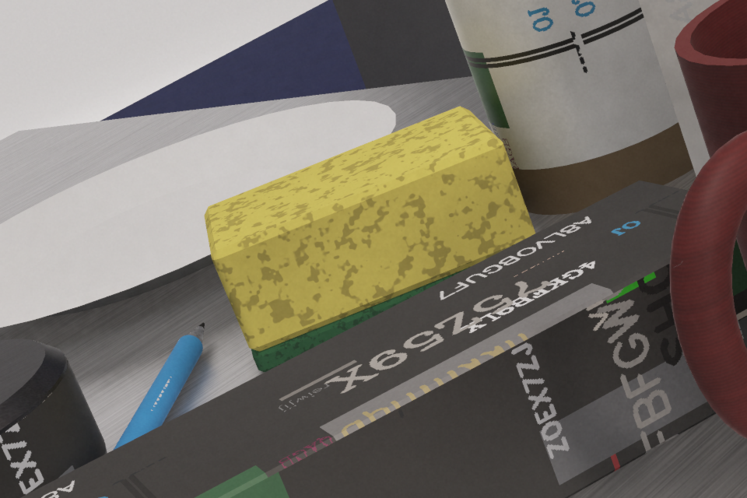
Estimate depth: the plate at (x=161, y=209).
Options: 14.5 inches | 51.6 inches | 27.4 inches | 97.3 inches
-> 27.4 inches
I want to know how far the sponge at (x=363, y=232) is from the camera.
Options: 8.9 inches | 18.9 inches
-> 18.9 inches
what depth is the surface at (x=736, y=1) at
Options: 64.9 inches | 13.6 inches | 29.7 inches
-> 13.6 inches
